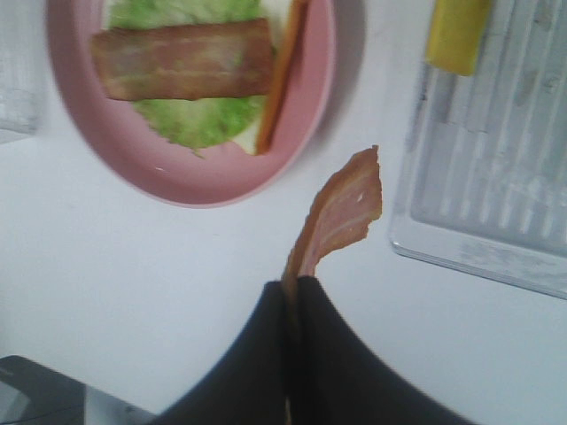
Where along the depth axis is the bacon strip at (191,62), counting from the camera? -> 27.3 centimetres
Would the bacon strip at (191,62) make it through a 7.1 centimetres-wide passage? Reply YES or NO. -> YES
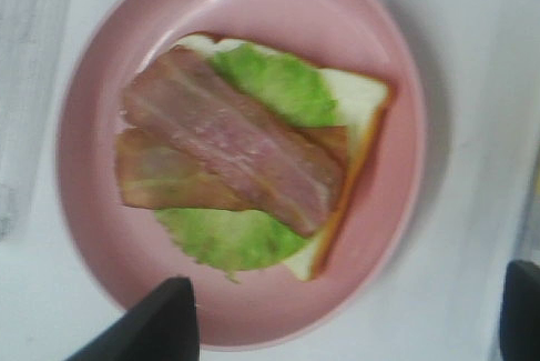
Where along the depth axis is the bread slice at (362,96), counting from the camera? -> 27.3 centimetres
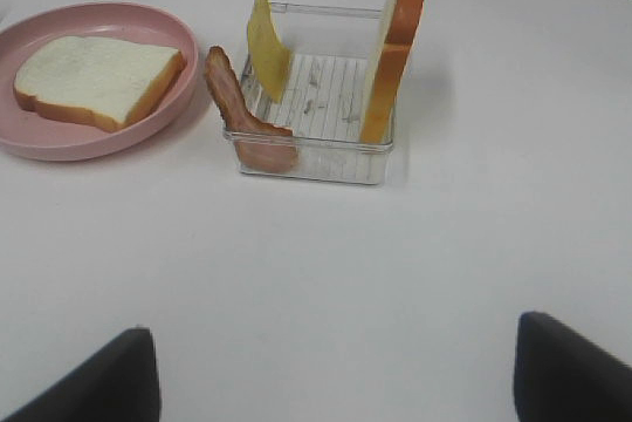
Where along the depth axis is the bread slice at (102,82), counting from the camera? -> 51.2 centimetres
